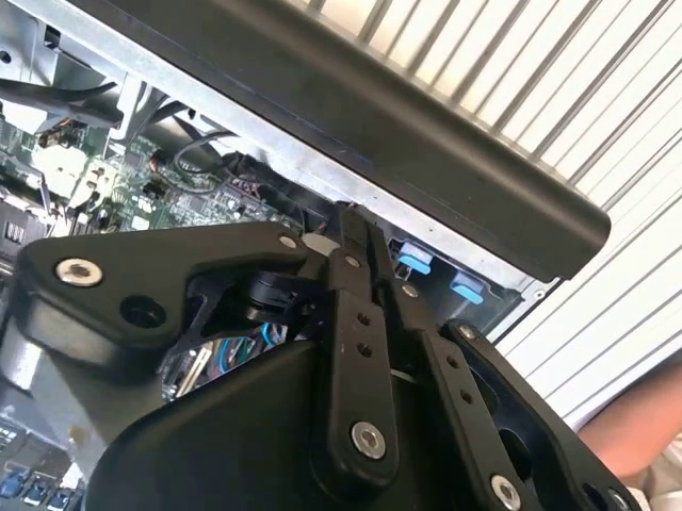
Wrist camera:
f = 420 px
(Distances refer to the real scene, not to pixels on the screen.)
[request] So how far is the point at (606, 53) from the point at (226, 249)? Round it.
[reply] approximately 32 centimetres
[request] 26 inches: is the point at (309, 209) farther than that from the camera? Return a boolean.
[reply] false
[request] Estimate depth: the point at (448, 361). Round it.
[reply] approximately 9 centimetres
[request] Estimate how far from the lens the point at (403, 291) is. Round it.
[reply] approximately 13 centimetres
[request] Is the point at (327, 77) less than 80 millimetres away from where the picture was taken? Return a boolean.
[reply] false
